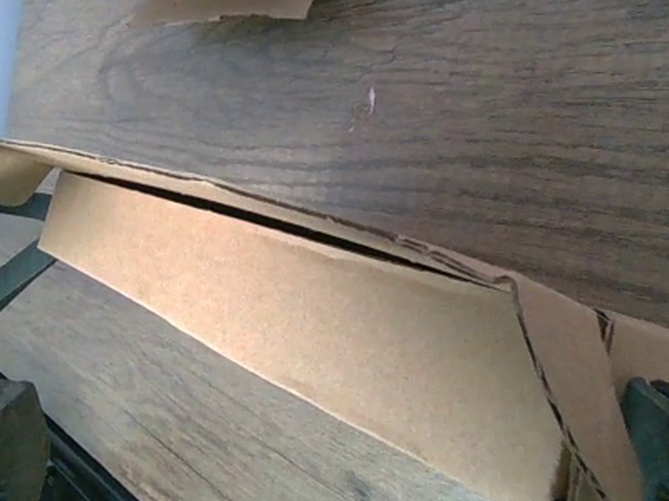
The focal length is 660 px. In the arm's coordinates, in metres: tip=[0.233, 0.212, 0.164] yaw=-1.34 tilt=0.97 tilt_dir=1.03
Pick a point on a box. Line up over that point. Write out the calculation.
Box: pixel (465, 364)
Where the gripper would land: (393, 409)
Offset right in the image ≈ 0.012 m
Offset up in the image ≈ 0.007 m
Image right, in the arm's axes = (cos(yaw), sin(yaw)) = (cos(-1.34), sin(-1.34)) = (0.229, -0.973)
Image up, in the arm's axes = (-sin(yaw), cos(yaw)) = (0.973, 0.229)
Move = offset right × image right + offset up × image up = 0.012 × (0.229, -0.973) + 0.007 × (0.973, 0.229) = (0.010, -0.010) m
New position = tip + move = (0.233, 0.212) + (0.010, -0.010) = (0.243, 0.202) m
Length of the move = √(0.010² + (-0.010)²) = 0.014 m
Lined up before the move (within 0.02 m)? 0.014 < 0.02, so yes
